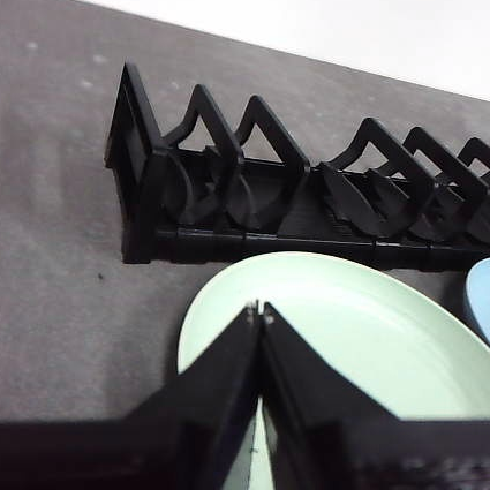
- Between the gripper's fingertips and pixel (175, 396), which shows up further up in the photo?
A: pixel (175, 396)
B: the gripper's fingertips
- B
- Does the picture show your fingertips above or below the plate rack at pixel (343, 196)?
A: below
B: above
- A
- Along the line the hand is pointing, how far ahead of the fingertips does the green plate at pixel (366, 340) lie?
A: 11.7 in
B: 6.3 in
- B
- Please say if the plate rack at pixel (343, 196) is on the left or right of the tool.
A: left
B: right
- B
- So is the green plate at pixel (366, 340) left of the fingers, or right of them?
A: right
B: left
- A
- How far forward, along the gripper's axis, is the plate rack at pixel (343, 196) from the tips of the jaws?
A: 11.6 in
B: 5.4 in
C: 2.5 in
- A
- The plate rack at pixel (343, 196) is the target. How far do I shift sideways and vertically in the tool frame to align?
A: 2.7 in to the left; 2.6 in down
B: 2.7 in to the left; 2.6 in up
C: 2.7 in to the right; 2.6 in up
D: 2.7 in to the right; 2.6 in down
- D
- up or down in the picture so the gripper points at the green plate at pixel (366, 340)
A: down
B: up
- A
